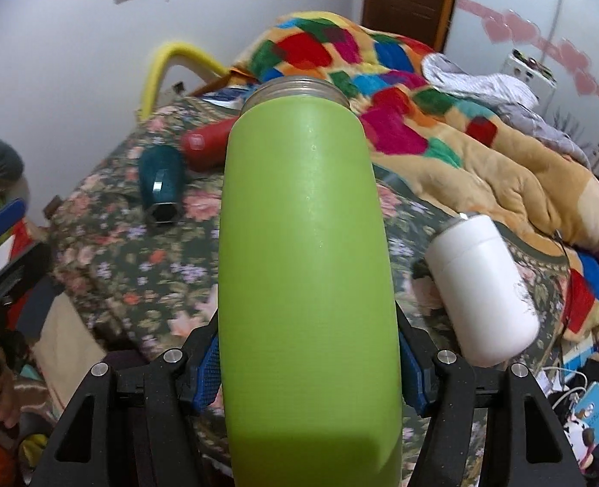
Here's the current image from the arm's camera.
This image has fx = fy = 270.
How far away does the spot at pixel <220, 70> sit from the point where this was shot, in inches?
48.5 inches.

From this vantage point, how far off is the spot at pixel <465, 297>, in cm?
19.9 centimeters or so.

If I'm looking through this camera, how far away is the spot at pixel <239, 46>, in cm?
Its depth is about 129.6 centimeters.

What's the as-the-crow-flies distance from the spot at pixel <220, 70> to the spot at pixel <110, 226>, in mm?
Roughly 1276 millimeters.

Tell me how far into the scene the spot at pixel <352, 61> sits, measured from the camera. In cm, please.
About 67.2 centimeters.

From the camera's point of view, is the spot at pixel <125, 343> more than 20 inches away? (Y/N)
N.

